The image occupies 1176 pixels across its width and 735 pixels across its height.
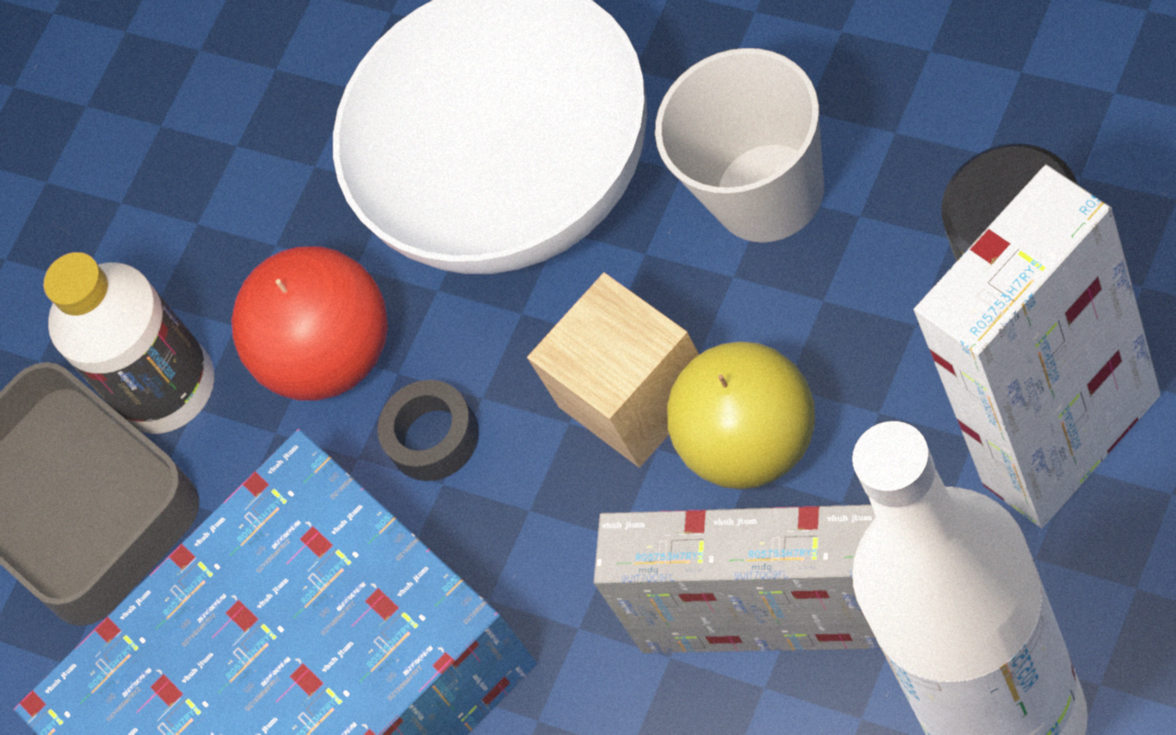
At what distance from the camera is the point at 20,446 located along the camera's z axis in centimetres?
175.1

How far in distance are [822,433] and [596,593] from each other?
140 millimetres

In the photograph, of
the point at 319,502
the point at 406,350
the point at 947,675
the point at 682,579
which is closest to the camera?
the point at 947,675

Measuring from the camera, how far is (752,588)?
1.509m

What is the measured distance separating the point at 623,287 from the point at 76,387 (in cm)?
32.0

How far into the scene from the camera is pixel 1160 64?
1.668 m

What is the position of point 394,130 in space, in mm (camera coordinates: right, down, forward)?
(-105, -129, 1749)

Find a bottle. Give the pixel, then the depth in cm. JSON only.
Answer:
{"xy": [957, 601], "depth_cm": 133.8}

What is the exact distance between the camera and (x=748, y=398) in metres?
1.570

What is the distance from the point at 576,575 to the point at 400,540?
0.098m

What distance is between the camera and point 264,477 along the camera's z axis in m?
1.624

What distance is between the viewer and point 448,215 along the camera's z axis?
173.9 cm

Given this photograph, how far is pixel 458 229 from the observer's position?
1.733 m

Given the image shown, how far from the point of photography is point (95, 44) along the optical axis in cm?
186.6

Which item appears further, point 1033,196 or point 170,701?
point 170,701

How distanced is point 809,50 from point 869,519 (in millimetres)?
338

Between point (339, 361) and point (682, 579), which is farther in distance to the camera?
point (339, 361)

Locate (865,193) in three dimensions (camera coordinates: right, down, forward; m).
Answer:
(0.146, -0.091, 1.682)
